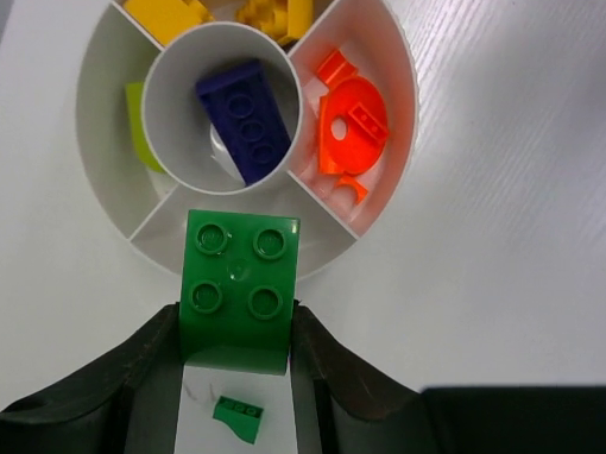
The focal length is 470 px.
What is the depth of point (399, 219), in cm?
28.0
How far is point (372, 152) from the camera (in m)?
0.243
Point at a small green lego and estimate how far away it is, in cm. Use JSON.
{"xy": [241, 257], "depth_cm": 12.9}
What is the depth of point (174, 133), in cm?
19.8
